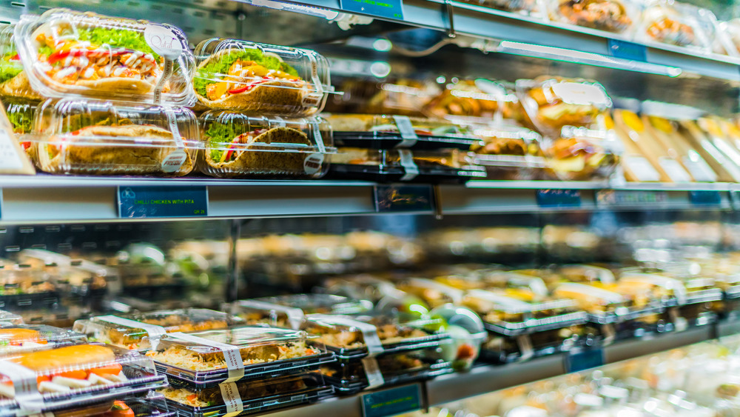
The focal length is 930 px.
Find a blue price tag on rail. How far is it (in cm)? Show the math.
Location: (163, 201)
Edge pixels: (118, 201), (207, 201)
Apparent size = 207 - 118 = 89 px
Actual size ≈ 8.4 cm
Distance from the camera = focal length * actual size / apparent size = 930 * 8.4 / 89 = 87.8 cm
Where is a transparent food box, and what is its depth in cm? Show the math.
Location: (237, 354)
Edge pixels: (148, 355), (330, 352)
Apparent size = sqrt((330 - 148)^2 + (355 - 352)^2) = 182 px
Actual size ≈ 18.2 cm
Distance from the camera = focal length * actual size / apparent size = 930 * 18.2 / 182 = 93.0 cm
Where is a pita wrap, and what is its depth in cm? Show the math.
Location: (109, 152)
Edge pixels: (38, 154), (188, 154)
Apparent size = 188 - 38 = 150 px
Actual size ≈ 14.0 cm
Distance from the camera = focal length * actual size / apparent size = 930 * 14.0 / 150 = 86.8 cm
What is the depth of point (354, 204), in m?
1.035
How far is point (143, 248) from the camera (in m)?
1.291
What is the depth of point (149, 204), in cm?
87.3
